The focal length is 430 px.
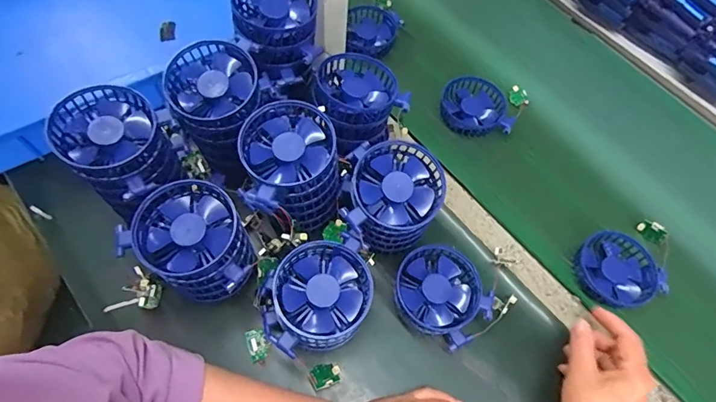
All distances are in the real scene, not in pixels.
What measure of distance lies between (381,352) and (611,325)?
0.763 feet

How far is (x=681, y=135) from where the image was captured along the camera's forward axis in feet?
2.236

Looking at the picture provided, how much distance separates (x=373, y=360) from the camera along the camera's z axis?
1.481ft

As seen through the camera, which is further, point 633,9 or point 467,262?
point 633,9

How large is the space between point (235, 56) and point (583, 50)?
592 millimetres

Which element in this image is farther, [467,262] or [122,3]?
[122,3]

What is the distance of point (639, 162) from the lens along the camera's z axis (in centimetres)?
71.4

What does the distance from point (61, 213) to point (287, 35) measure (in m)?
0.450

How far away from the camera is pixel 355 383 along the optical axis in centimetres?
44.8

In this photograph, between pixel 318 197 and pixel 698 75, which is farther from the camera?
pixel 698 75

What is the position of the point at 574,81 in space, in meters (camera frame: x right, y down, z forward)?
(0.371, -0.205, 0.732)

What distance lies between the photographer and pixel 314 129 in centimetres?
42.2

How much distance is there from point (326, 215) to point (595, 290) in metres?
0.323

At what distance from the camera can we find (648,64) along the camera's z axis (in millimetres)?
688

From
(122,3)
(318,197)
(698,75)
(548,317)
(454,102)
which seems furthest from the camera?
(122,3)

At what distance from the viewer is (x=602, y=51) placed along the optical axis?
710 millimetres

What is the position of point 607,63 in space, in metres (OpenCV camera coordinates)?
(0.414, -0.229, 0.708)

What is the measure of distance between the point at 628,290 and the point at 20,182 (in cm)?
78.5

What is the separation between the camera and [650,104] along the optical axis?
26.92 inches

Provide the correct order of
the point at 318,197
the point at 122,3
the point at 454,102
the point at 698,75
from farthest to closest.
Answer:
the point at 122,3
the point at 698,75
the point at 454,102
the point at 318,197

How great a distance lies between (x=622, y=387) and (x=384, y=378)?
21.9 cm

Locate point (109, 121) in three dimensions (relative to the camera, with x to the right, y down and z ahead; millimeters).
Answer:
(-232, -74, 399)

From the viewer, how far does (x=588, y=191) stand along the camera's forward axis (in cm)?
74.5
